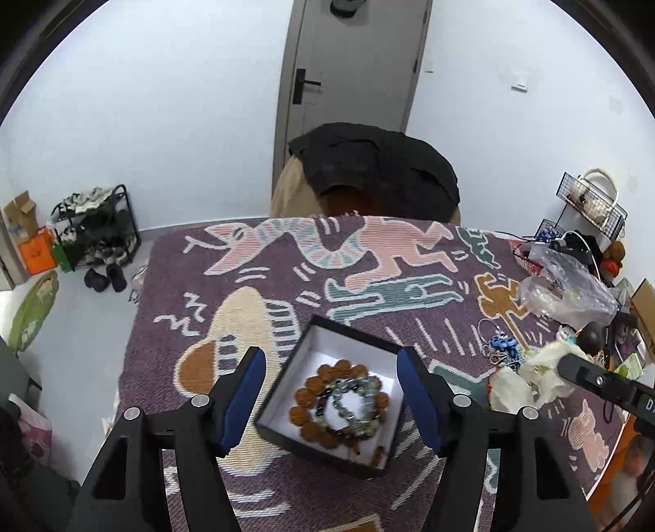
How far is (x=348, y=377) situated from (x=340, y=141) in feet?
1.784

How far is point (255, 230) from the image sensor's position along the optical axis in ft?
1.250

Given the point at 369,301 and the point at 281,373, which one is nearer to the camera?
the point at 281,373

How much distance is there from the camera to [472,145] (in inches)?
38.68

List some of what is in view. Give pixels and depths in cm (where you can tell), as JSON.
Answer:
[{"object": "brown bead bracelet", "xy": [303, 405]}, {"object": "grey-green bead bracelet", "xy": [356, 389]}, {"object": "black garment", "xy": [373, 168], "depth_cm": 56.9}, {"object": "small doll", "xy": [565, 334]}, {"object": "shoe rack", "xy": [98, 233]}, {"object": "black jewelry box", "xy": [287, 389], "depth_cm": 20.6}]

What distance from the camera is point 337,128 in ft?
1.863

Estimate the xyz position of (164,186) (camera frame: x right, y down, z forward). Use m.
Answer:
(-1.062, -0.631, 1.276)

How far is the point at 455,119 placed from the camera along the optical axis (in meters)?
1.036

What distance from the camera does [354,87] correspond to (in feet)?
3.925

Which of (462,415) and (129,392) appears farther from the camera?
(129,392)

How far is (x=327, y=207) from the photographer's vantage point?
575 millimetres

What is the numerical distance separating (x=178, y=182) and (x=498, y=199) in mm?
1794

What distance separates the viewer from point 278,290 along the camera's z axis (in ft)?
1.069

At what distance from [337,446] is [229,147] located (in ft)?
5.193

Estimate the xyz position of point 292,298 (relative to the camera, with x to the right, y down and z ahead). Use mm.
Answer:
(-47, 18, 318)

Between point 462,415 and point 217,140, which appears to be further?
point 217,140

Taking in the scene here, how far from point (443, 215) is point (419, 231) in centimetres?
22.3

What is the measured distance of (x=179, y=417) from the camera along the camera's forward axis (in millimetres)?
62
